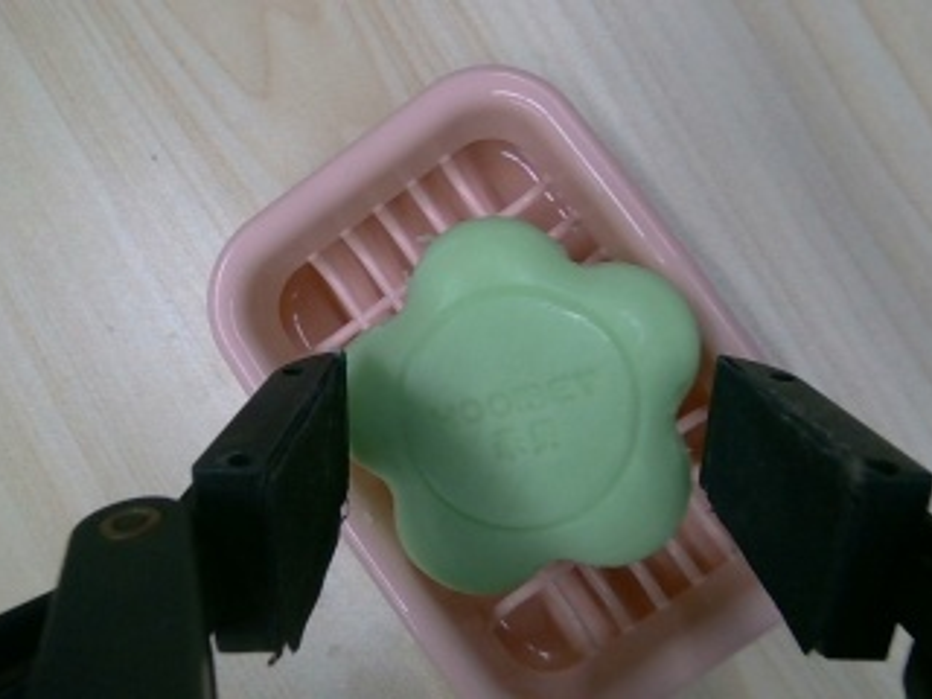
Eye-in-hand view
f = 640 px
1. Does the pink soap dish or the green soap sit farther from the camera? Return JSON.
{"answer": "pink soap dish"}
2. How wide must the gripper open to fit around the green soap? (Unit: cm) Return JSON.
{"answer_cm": 4.5}
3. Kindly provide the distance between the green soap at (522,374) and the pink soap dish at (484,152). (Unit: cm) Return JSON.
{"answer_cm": 6.3}
